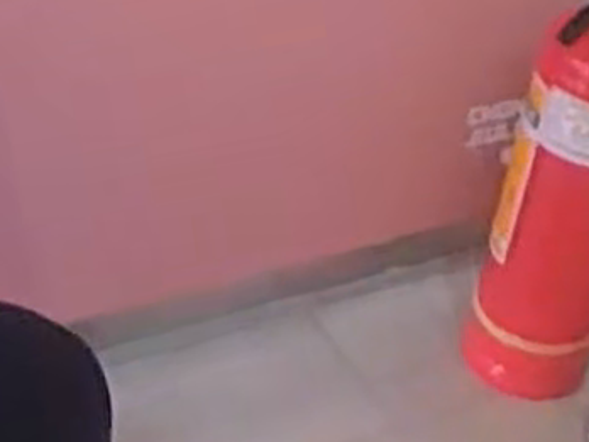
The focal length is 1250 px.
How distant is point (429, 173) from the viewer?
134.0cm

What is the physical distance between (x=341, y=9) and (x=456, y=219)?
0.28 metres

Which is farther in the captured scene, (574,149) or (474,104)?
(474,104)

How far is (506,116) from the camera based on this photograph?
4.305 feet

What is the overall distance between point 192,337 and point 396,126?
30.6cm

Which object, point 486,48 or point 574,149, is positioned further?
point 486,48

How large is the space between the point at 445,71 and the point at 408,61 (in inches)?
1.64

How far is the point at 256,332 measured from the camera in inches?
51.99

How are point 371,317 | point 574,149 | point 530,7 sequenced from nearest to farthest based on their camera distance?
1. point 574,149
2. point 530,7
3. point 371,317

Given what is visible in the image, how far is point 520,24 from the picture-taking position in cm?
125.3

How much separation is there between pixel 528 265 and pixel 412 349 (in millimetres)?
174

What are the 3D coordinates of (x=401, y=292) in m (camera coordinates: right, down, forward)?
(0.120, 0.078, 1.411)

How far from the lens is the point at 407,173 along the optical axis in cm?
133.8

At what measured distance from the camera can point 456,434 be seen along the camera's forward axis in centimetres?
124.2

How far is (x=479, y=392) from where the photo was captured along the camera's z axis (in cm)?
128.5

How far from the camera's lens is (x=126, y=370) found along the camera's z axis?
127.0 centimetres

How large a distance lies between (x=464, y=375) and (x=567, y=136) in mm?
300

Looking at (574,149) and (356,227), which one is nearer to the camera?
(574,149)

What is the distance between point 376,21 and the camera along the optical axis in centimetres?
123.4

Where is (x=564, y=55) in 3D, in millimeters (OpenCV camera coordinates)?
(236, -145, 1090)

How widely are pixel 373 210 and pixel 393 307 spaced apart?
0.11 metres

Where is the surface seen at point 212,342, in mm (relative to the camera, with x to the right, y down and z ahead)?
(-85, 125, 1302)

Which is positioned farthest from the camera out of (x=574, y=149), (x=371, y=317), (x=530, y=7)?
(x=371, y=317)
